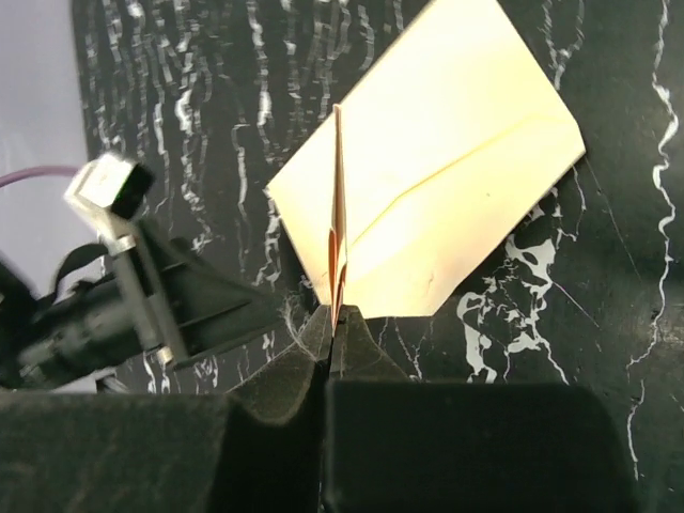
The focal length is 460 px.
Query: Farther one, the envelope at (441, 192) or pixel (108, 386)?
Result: Pixel (108, 386).
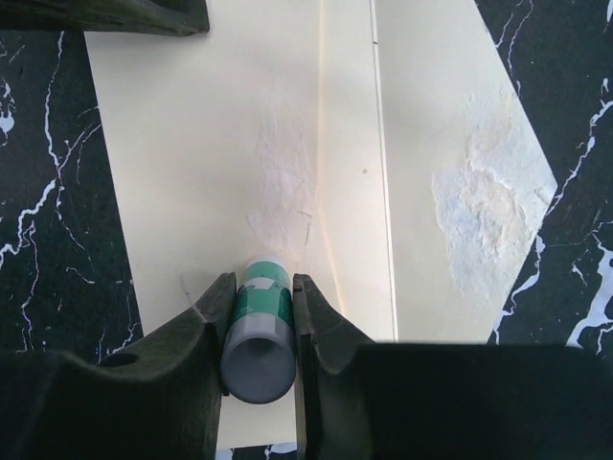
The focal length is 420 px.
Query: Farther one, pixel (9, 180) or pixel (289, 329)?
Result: Pixel (9, 180).
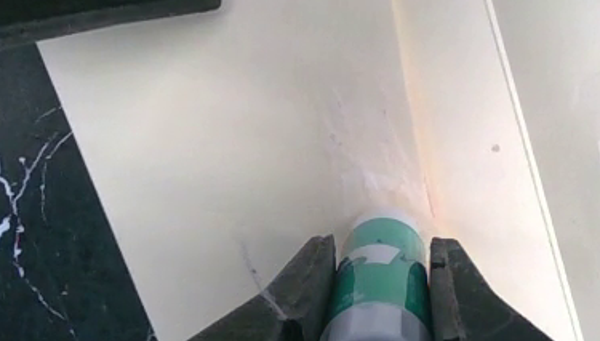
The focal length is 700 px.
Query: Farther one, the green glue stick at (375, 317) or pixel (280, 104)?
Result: Pixel (280, 104).
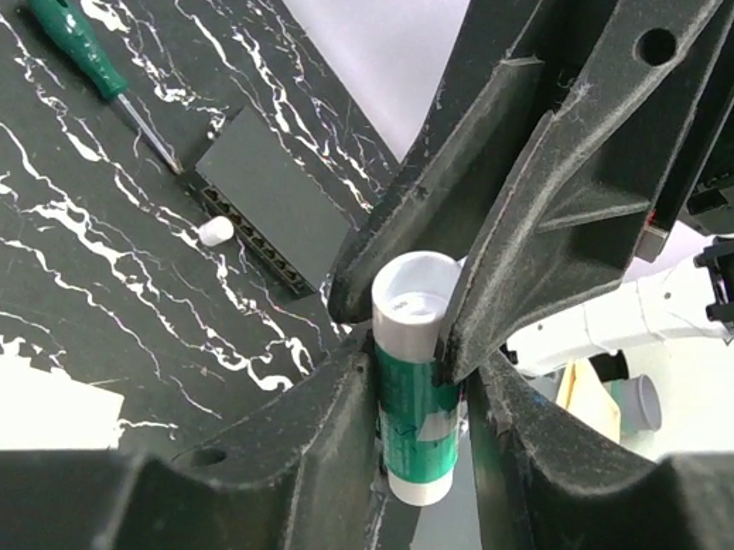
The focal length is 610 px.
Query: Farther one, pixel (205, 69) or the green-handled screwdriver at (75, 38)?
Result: Pixel (205, 69).
